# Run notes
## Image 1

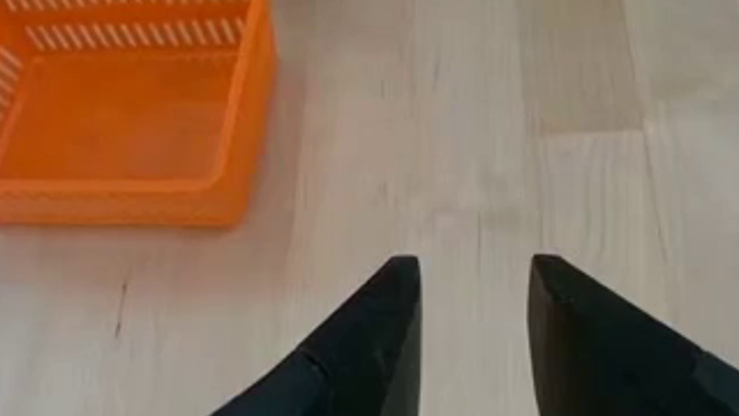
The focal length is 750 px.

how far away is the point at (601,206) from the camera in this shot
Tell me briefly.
It's about 28.2cm away.
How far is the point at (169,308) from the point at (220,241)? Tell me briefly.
Roughly 3.2cm.
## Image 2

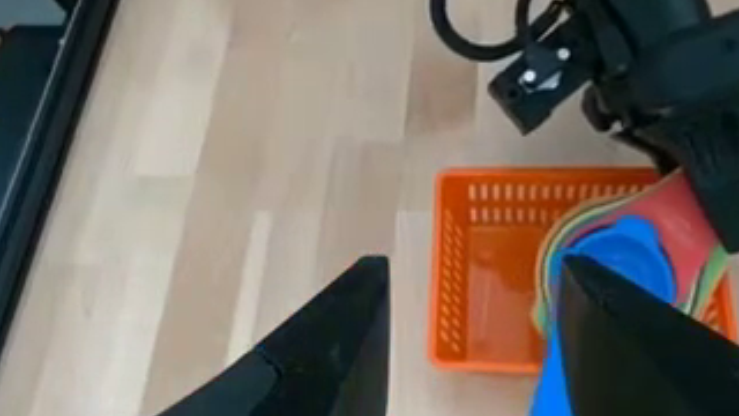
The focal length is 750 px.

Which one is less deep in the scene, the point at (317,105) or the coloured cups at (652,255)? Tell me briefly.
The coloured cups at (652,255) is closest.
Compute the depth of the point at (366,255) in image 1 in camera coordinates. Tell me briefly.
Close to 29.2cm.
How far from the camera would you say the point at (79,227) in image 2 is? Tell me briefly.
Approximately 51.5cm.
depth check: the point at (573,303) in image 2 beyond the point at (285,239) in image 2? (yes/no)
no
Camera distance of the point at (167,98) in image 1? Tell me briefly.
Depth: 34.3cm.
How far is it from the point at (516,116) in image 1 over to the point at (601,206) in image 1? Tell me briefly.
My estimate is 5.2cm.
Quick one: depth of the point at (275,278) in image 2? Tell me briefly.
Around 47.7cm.
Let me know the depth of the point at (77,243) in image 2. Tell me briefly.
Roughly 51.0cm from the viewpoint.
